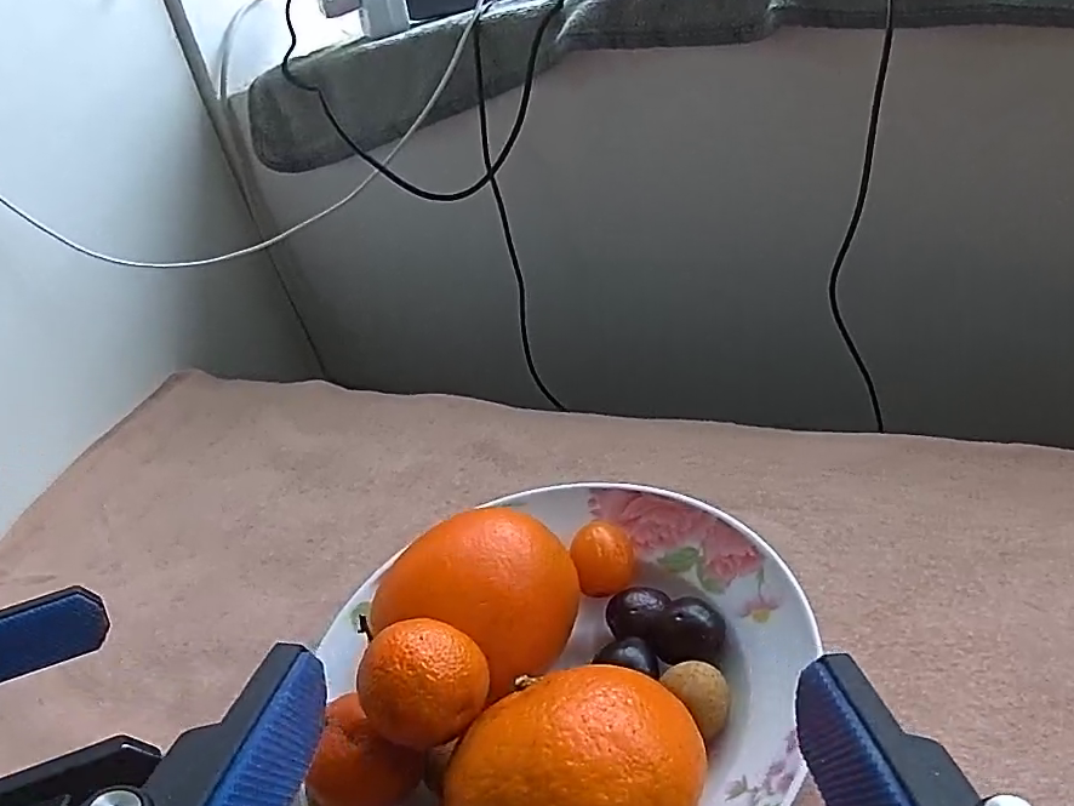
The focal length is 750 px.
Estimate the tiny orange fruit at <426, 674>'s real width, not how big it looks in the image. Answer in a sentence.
The tiny orange fruit at <426, 674> measures 3.4 cm across.
